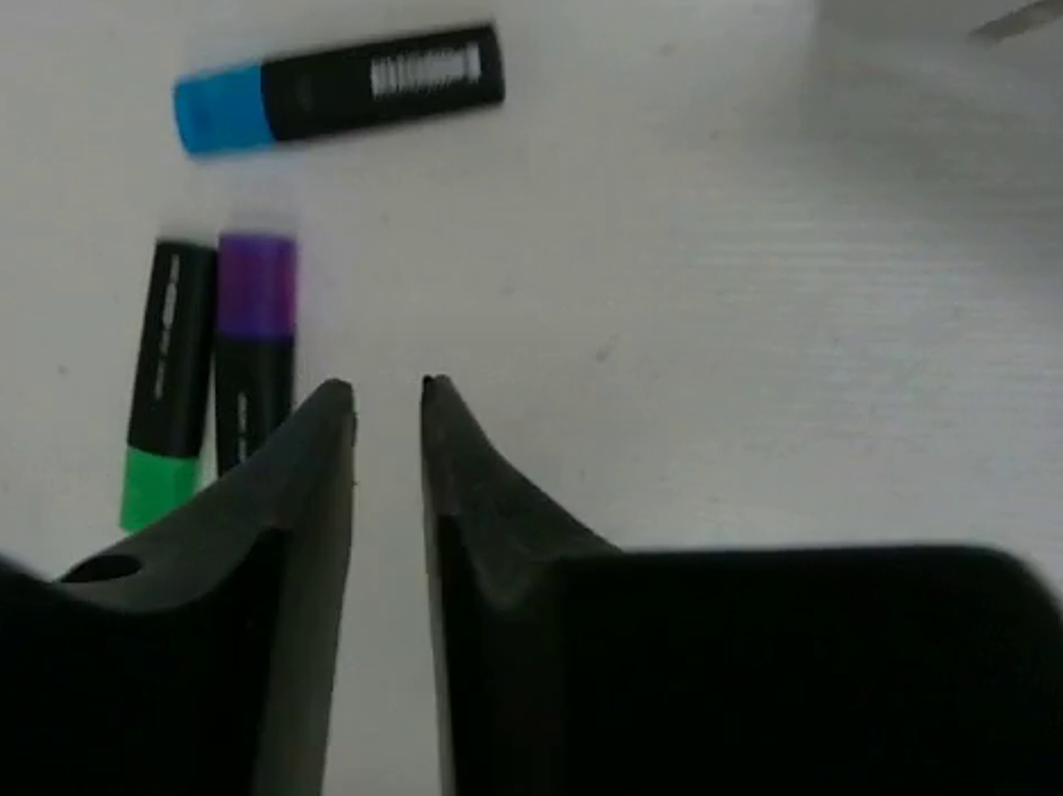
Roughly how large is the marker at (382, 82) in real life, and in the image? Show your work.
Real size ≈ 10.4 cm
Endpoints: (175, 119), (501, 61)
Apparent size = √((501 − 175)² + (119 − 61)²) = 331 px
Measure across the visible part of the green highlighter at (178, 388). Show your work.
Real size ≈ 2.5 cm
Endpoints: (135, 384), (207, 392)
Apparent size = √((207 − 135)² + (392 − 384)²) = 72 px
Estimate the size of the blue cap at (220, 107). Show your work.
Real size ≈ 2.5 cm
Endpoints: (214, 70), (228, 151)
Apparent size = √((228 − 214)² + (151 − 70)²) = 82 px
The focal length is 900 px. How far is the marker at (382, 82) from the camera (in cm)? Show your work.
Depth = focal length × real size ÷ apparent size = 900 × 10.4 ÷ 331 = 28.3 cm
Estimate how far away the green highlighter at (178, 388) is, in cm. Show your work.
Depth = focal length × real size ÷ apparent size = 900 × 2.5 ÷ 72 = 31.2 cm
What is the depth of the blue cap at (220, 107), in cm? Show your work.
Depth = focal length × real size ÷ apparent size = 900 × 2.5 ÷ 82 = 27.4 cm
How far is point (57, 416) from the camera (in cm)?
32.9
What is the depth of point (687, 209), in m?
0.254
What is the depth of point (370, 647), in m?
0.303
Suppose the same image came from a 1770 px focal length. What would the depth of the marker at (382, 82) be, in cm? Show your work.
Depth = focal length × real size ÷ apparent size = 1770 × 10.4 ÷ 331 = 55.6 cm
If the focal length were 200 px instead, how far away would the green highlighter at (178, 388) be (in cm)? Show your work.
Depth = focal length × real size ÷ apparent size = 200 × 2.5 ÷ 72 = 6.9 cm
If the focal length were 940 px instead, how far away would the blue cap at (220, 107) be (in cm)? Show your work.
Depth = focal length × real size ÷ apparent size = 940 × 2.5 ÷ 82 = 28.7 cm
